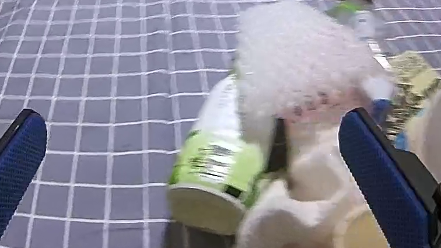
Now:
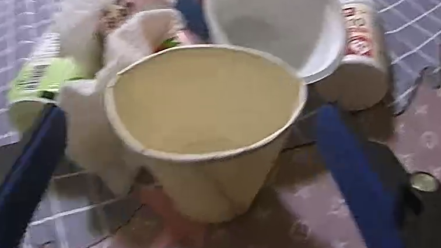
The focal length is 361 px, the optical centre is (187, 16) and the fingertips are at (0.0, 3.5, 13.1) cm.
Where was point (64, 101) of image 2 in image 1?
[267, 217]
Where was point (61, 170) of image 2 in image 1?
out of view
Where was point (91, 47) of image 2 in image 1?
[272, 132]
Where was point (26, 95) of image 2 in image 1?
[203, 184]
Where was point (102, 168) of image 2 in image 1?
out of view
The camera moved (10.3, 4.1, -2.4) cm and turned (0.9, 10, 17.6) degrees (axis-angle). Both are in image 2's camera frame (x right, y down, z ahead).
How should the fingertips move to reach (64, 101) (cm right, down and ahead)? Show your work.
Match in image 1: (267, 217)
Lens distortion: too large to triangulate
Estimated depth ≈ 17.2 cm
Right of the camera ≈ -6.2 cm
Down from the camera ≈ 4.3 cm
Offset = (right, down, depth) - fingertips = (-6.2, 4.3, 17.2) - (0.0, 3.5, 13.1) = (-6.2, 0.8, 4.1) cm
Between the fingers? no
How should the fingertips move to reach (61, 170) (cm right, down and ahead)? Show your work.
Match in image 1: out of view, so can't triangulate
Estimated depth ≈ 21.3 cm
Right of the camera ≈ -8.3 cm
Down from the camera ≈ 10.2 cm
Offset = (right, down, depth) - fingertips = (-8.3, 10.2, 21.3) - (0.0, 3.5, 13.1) = (-8.3, 6.7, 8.2) cm
Between the fingers? no
